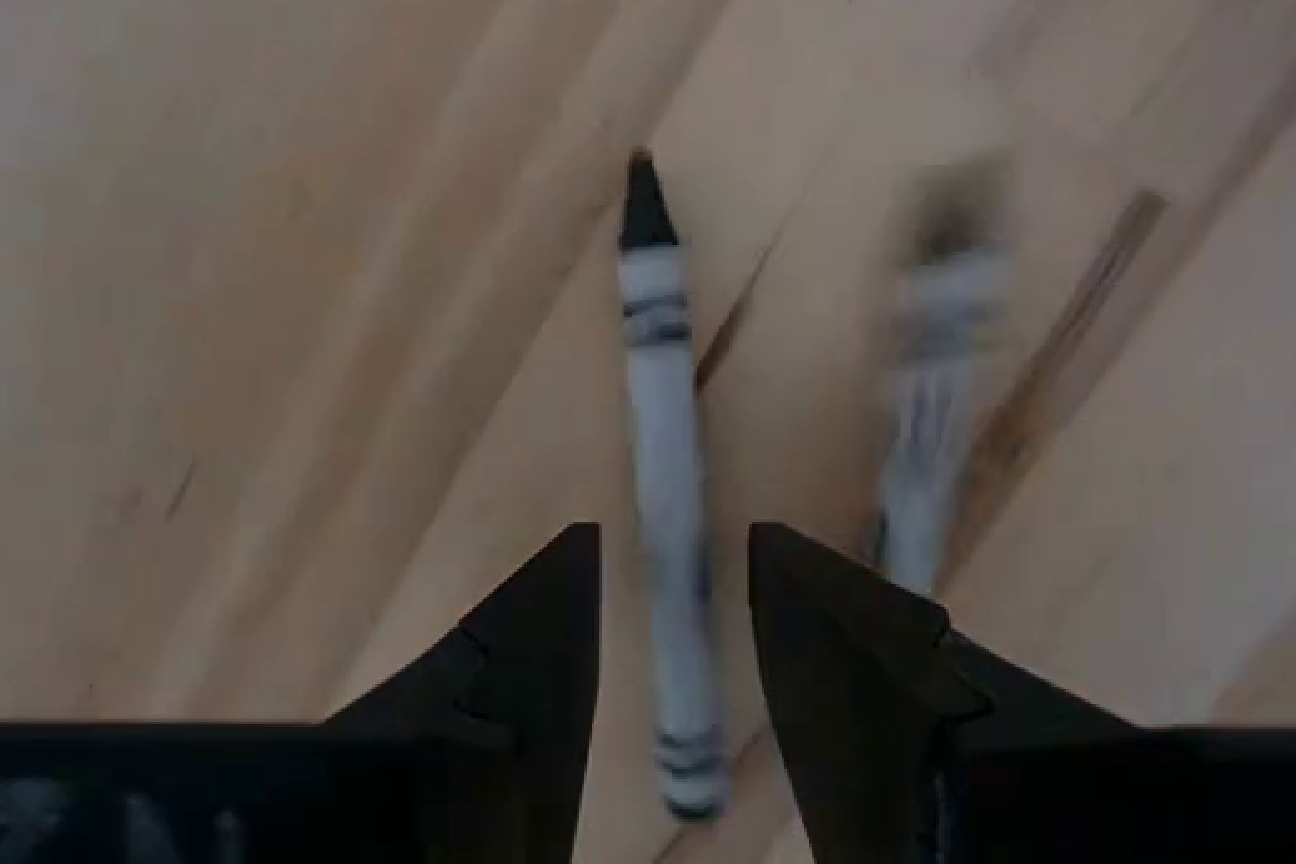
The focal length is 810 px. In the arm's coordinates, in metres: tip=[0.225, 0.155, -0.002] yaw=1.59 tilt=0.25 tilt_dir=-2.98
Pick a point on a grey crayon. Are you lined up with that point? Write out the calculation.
Grey crayon: pixel (665, 465)
Spot straight below the gripper: (690, 556)
Error right in the picture ≈ -0.004 m
Error up in the picture ≈ 0.013 m
Picture right, in the arm's axes = (cos(yaw), sin(yaw)) = (cos(1.59), sin(1.59)) = (-0.019, 1.000)
Picture up, in the arm's axes = (-sin(yaw), cos(yaw)) = (-1.000, -0.019)
Move = error right × picture right + error up × picture up = -0.004 × (-0.019, 1.000) + 0.013 × (-1.000, -0.019) = (-0.013, -0.004) m
Goal = tip + move = (0.225, 0.155) + (-0.013, -0.004) = (0.212, 0.151) m
Length of the move = √((-0.013)² + (-0.004)²) = 0.014 m
Lined up (within 0.02 m)? 0.014 < 0.02, so yes
